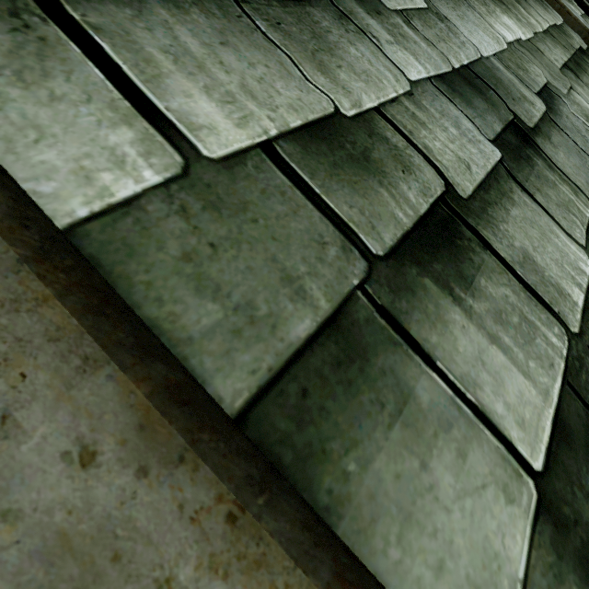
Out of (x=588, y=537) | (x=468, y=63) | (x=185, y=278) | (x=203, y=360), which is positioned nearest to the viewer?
(x=203, y=360)

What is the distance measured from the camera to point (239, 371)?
64cm

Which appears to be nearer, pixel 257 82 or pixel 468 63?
pixel 257 82

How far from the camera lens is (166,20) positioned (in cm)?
100

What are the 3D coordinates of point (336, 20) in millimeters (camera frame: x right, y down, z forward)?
(217, -1416, 1523)

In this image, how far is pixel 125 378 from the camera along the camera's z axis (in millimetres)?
438

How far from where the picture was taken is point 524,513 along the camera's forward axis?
803 millimetres

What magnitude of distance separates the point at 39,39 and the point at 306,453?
4.03 feet

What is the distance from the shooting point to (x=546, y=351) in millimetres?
1123

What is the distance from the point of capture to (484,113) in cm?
185

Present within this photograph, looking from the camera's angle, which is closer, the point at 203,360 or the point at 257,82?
the point at 203,360

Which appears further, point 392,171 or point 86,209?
point 392,171

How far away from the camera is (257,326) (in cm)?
69

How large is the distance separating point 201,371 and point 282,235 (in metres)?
0.43

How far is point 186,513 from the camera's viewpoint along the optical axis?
1.33ft

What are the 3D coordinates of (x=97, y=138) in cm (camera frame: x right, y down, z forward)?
(-48, -38, 72)

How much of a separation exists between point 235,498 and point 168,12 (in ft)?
4.75

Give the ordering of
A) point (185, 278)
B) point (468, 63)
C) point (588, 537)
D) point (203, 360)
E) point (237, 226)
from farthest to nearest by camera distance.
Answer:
point (468, 63), point (588, 537), point (237, 226), point (185, 278), point (203, 360)

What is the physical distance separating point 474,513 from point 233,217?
0.97m

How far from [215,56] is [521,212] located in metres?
1.58

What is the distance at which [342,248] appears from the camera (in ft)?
2.96

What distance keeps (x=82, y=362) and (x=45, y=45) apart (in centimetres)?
89

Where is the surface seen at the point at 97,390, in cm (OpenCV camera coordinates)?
(-28, 14, 42)
